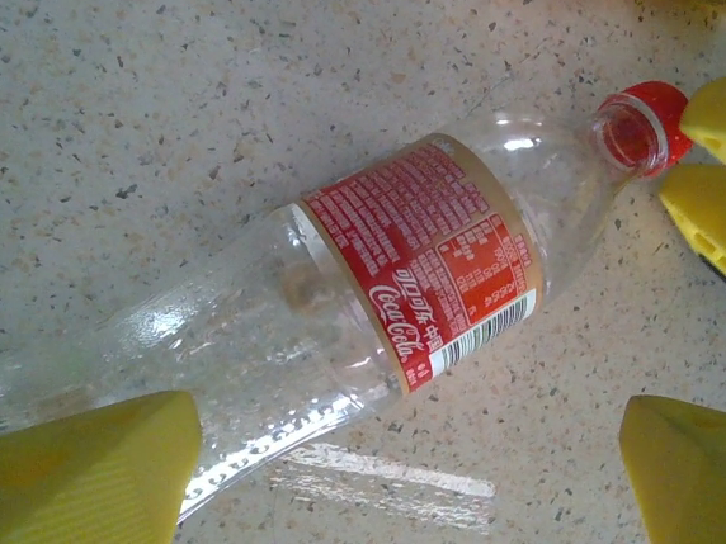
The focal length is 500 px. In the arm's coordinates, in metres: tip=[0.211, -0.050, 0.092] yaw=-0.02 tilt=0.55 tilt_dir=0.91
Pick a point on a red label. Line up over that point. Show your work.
Red label: pixel (414, 279)
Spot straight below the gripper: (370, 377)
Gap right in the image ≈ 0.010 m
Gap up in the image ≈ 0.024 m
Image right, in the arm's axes = (cos(yaw), sin(yaw)) = (cos(-0.02), sin(-0.02)) = (1.000, -0.020)
Image up, in the arm's axes = (-sin(yaw), cos(yaw)) = (0.020, 1.000)
Move = gap right * image right + gap up * image up = 0.010 * (1.000, -0.020) + 0.024 * (0.020, 1.000) = (0.010, 0.024) m
Target = tip + move = (0.211, -0.050) + (0.010, 0.024) = (0.221, -0.026) m
Length of the move = sqrt(0.010^2 + 0.024^2) = 0.026 m
Lined up before the move (within 0.02 m)? 0.026 >= 0.02, so no
